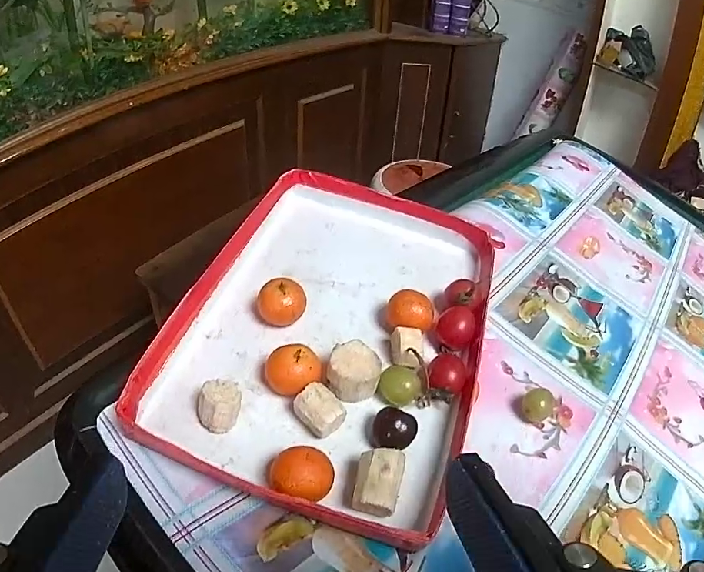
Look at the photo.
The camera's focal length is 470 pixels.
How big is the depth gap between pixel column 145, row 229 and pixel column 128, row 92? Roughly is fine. roughly 0.18 metres
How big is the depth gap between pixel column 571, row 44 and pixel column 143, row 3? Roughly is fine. roughly 0.54 metres
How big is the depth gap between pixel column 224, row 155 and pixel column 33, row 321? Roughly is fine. roughly 0.24 metres
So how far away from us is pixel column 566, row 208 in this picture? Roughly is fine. roughly 0.53 metres
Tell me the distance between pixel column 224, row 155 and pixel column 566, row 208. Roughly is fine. roughly 0.80 metres
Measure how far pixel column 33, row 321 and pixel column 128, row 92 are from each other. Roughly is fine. roughly 0.51 metres
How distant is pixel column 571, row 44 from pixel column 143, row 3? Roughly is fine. roughly 1.29 metres
